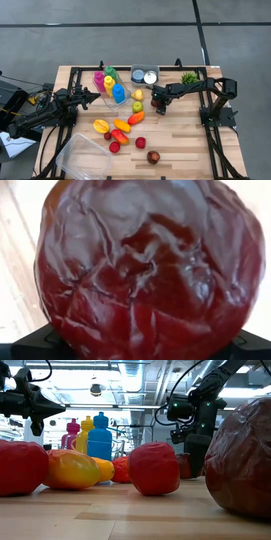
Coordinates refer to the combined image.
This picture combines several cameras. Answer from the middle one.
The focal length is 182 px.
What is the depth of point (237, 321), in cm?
6.1
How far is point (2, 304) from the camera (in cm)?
12.1
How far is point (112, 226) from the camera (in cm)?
6.2
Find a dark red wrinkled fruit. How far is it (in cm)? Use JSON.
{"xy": [150, 270], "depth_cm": 6.0}
